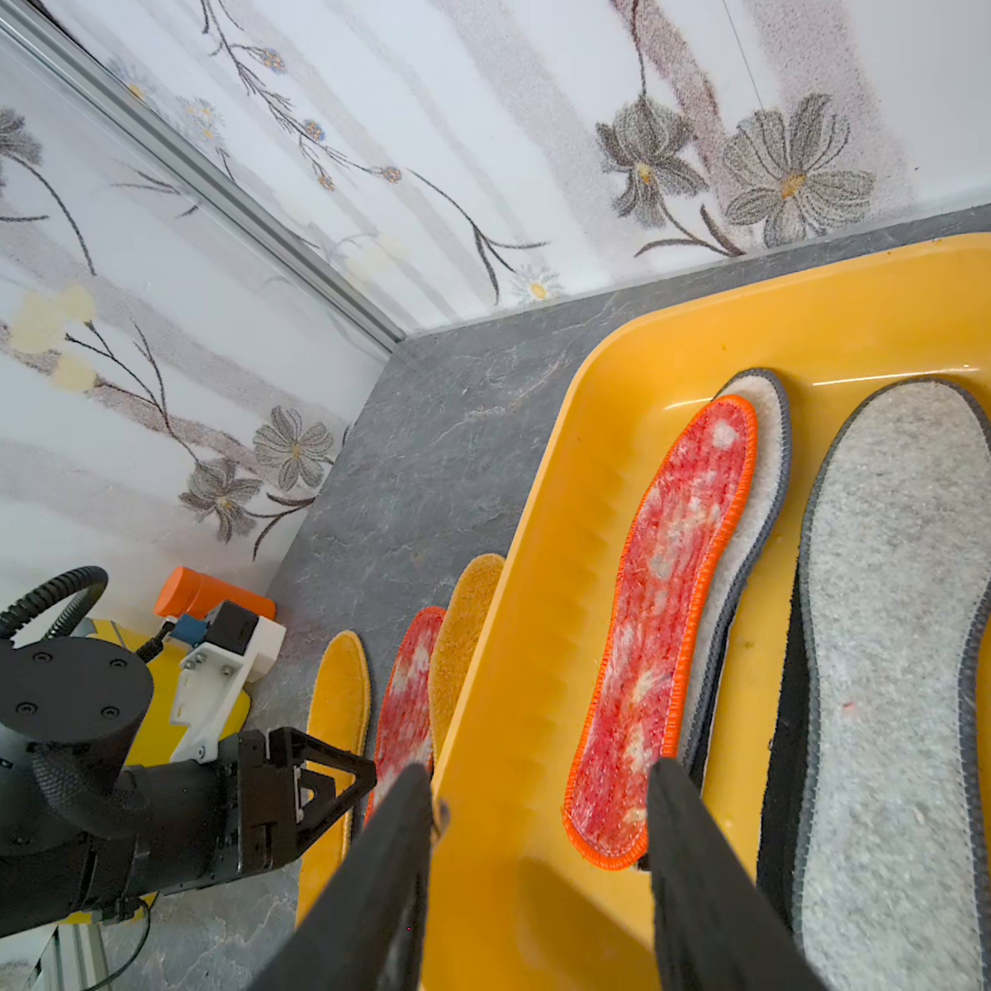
Quick one, camera's view: which side of the red-orange insole located at (696, 497) is closer to the gripper, right or left?
Left
If this image is rotated 90 degrees counterclockwise, would the red-orange insole located at (696, 497) end up below or above the gripper?
Above
If this photo were flipped left to right, which half would the grey-white felt insole located at (911, 524) appear in, left or right?
Left
